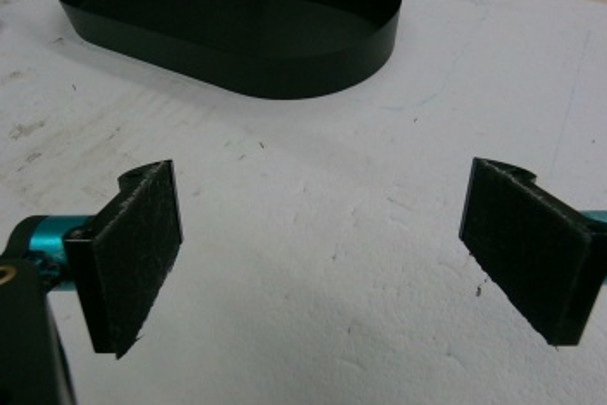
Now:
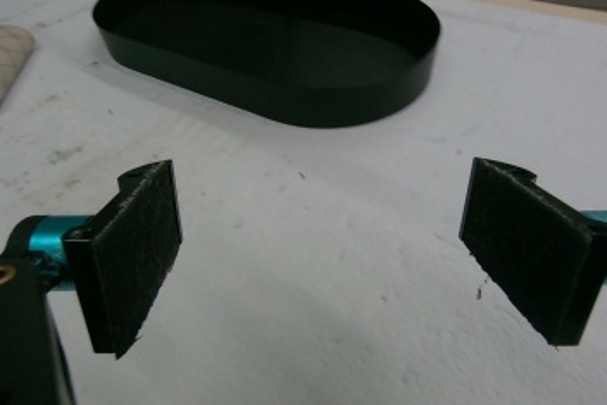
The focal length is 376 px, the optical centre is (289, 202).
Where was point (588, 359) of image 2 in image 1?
hidden
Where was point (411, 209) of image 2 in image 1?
[365, 174]
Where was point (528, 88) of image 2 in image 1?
[487, 58]
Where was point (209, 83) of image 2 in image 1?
[172, 57]
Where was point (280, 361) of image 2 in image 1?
[231, 317]
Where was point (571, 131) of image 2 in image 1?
[525, 99]
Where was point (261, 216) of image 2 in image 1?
[219, 184]
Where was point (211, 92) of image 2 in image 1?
[175, 66]
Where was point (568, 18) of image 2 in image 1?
out of view
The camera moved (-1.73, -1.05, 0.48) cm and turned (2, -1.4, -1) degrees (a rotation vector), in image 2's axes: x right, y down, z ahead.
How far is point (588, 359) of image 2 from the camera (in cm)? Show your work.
Same point in image 1: hidden, so can't triangulate
Depth by eye ≈ 13.9 cm
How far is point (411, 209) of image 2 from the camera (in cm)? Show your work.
Same point in image 1: (365, 174)
Lens distortion: small
With the camera's turn undone = (365, 174) rotated by (-2, 1.4, 1) degrees = (375, 188)
Disparity in x = 375 - 411 = -36 px
Pixels from centre = 375 - 289 = 86 px
Depth = (focal length * move right - pixels from centre * move ahead) / disparity = (376 * (-1.73) - 86 * 0.48) / (-36) = (-650.48 - 41.28) / (-36) = -691.76 / (-36) = 19.2 cm
